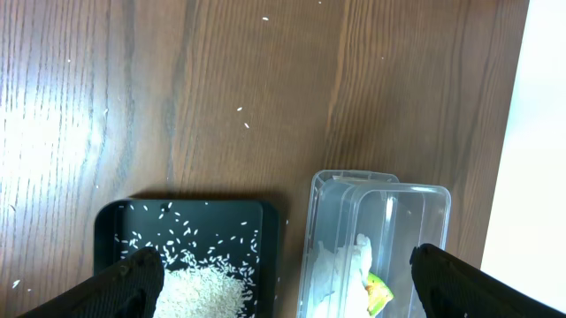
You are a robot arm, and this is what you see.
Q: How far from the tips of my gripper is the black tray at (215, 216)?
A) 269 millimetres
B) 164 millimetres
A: A) 269 millimetres
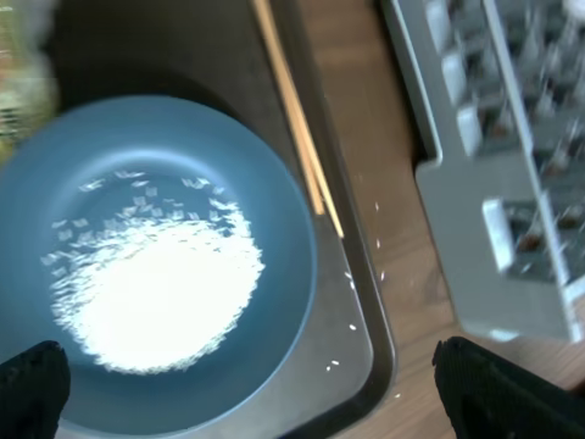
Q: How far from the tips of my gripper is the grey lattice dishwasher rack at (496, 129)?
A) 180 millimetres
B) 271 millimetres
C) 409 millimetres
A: B) 271 millimetres
